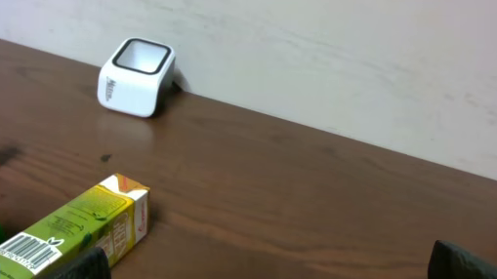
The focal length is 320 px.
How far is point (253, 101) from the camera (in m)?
0.617
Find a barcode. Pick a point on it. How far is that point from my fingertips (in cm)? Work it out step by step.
Where the fingertips would meet: at (262, 272), depth ≈ 9.5 cm
Barcode: at (26, 250), depth ≈ 19.6 cm
Forward = object depth - fingertip depth = 19.6 - 9.5 = 10.1 cm
Right of the fingertips ≈ -14.8 cm
Down from the fingertips ≈ 2.4 cm
Distance = √(forward² + right² + down²) = √(10.1² + (-14.8)² + 2.4²) = 18.1 cm
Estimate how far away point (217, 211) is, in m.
0.355
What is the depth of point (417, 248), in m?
0.389
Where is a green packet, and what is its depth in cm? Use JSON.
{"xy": [103, 220], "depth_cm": 23.1}
